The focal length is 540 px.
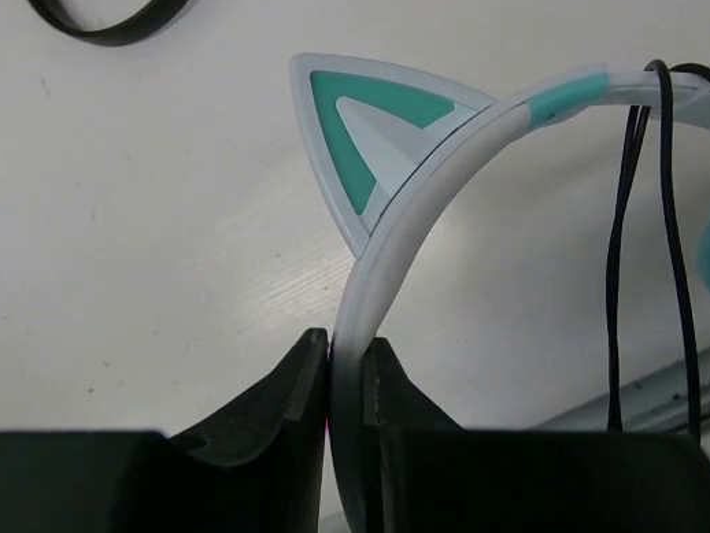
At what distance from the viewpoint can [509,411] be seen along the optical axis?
1.099 feet

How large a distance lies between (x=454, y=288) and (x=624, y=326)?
4.07 inches

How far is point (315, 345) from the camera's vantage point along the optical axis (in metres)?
0.13

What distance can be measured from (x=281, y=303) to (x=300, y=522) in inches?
11.06

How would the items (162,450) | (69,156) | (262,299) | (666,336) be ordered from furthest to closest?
1. (69,156)
2. (262,299)
3. (666,336)
4. (162,450)

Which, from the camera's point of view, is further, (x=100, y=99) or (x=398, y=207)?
(x=100, y=99)

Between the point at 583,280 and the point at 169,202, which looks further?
the point at 169,202

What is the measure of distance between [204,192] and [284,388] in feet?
0.98

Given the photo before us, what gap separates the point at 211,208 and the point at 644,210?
27.6 cm

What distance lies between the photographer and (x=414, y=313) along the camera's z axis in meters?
0.35

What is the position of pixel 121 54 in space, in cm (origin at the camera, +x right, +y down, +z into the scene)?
(-16.4, -14.9, 38.6)

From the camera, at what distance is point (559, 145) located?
0.32 m

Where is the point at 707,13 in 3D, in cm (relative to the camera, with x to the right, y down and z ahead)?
(19.6, -14.1, 29.6)

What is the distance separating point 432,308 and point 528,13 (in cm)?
18.6

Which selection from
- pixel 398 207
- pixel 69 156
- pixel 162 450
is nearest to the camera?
pixel 162 450

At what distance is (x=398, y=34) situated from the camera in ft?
1.11

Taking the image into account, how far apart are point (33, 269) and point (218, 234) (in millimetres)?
158

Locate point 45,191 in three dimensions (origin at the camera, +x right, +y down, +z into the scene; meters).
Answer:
(-0.231, -0.056, 0.408)

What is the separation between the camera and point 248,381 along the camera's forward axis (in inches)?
14.84

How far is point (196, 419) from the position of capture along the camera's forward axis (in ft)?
1.28

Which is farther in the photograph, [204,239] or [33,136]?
[33,136]

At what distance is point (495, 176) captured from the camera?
32.8 centimetres

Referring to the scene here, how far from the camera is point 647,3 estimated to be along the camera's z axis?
0.30 metres
